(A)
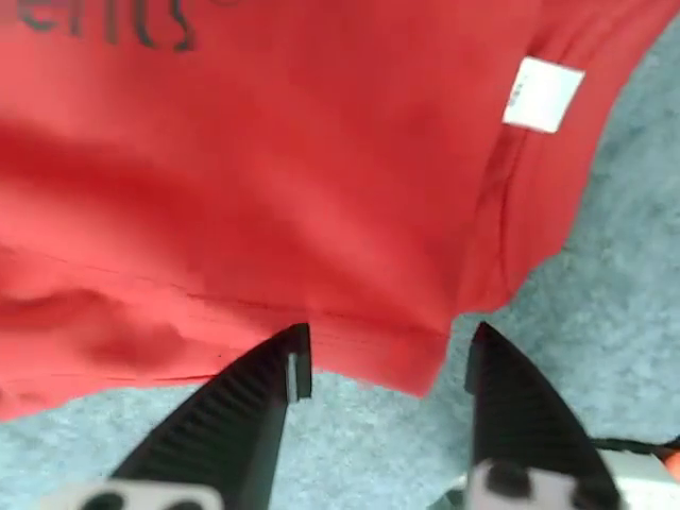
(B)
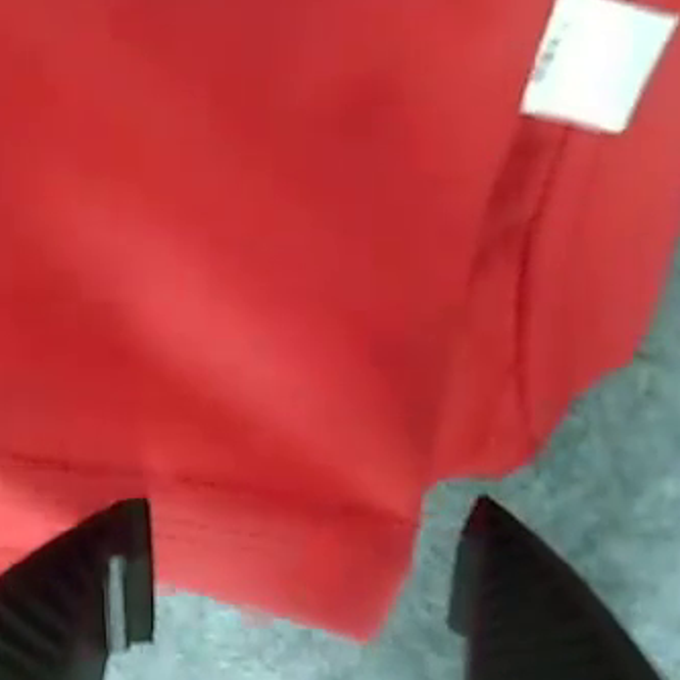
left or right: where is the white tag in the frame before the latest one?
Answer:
Right
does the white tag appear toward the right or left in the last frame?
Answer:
Right
